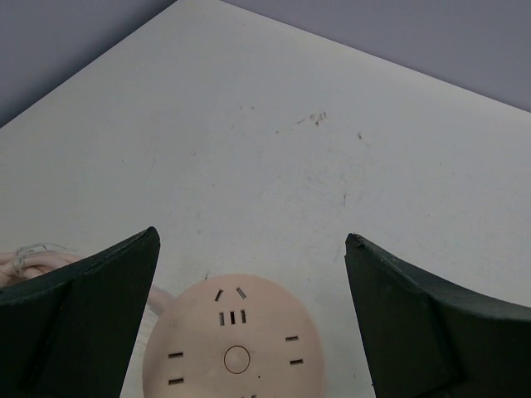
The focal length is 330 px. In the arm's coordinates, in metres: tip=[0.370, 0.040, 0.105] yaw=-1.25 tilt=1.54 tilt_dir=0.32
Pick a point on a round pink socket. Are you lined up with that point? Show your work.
Round pink socket: at (235, 344)
Going straight down, the gripper lands at: (236, 293)
Gap right in the picture ≈ 0.002 m
Gap up in the picture ≈ -0.029 m
Picture right, in the arm's axes = (cos(yaw), sin(yaw)) = (cos(-1.25), sin(-1.25)) = (0.315, -0.949)
Picture up, in the arm's axes = (-sin(yaw), cos(yaw)) = (0.949, 0.315)
Move = gap right · picture right + gap up · picture up = 0.002 · (0.315, -0.949) + (-0.029) · (0.949, 0.315) = (-0.027, -0.011) m
New position = tip + move = (0.370, 0.040) + (-0.027, -0.011) = (0.343, 0.029) m
Distance to move = √((-0.027)² + (-0.011)²) = 0.029 m
Lined up (within 0.02 m)? 0.029 ≥ 0.02, so no
